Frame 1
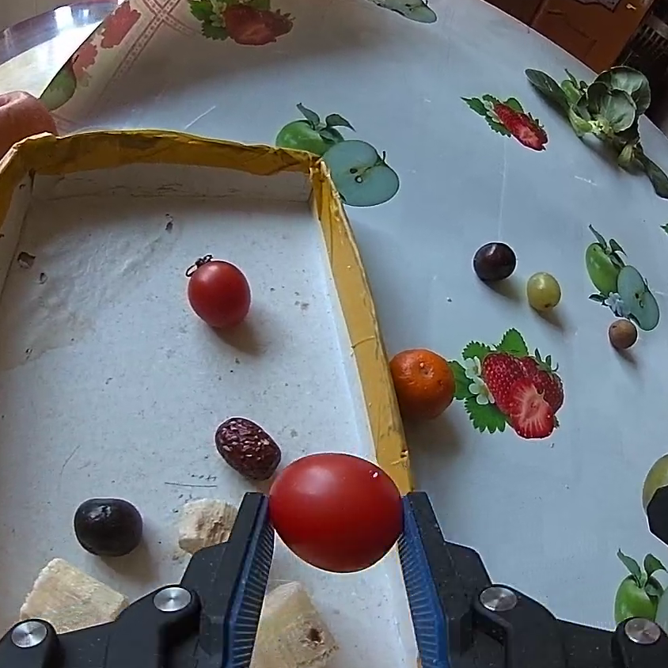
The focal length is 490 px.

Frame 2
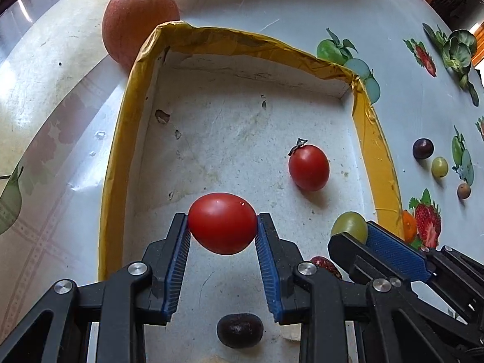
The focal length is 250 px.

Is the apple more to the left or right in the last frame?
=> left
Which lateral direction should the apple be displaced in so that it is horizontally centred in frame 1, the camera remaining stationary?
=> right
